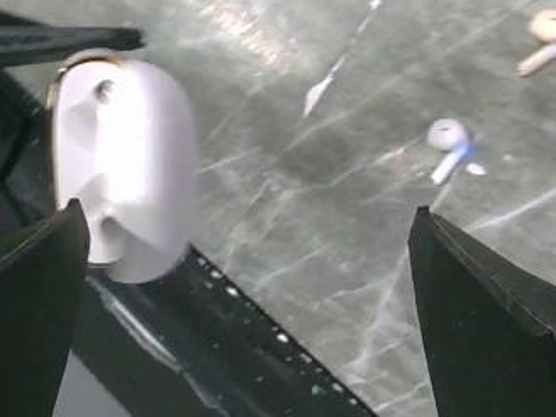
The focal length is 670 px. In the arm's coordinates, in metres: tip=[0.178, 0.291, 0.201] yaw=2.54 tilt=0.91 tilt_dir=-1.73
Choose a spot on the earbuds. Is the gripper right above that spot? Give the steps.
Earbuds: pixel (546, 31)
Spot straight below the gripper: (453, 154)
Offset right in the image ≈ 0.039 m
Offset up in the image ≈ 0.055 m
Image right, in the arm's axes = (cos(yaw), sin(yaw)) = (cos(2.54), sin(2.54)) = (-0.824, 0.566)
Image up, in the arm's axes = (-sin(yaw), cos(yaw)) = (-0.566, -0.824)
Move = offset right × image right + offset up × image up = 0.039 × (-0.824, 0.566) + 0.055 × (-0.566, -0.824) = (-0.063, -0.023) m
New position = tip + move = (0.178, 0.291) + (-0.063, -0.023) = (0.115, 0.268) m
Distance to move = √((-0.063)² + (-0.023)²) = 0.067 m
Lined up (within 0.02 m)? 0.067 ≥ 0.02, so no
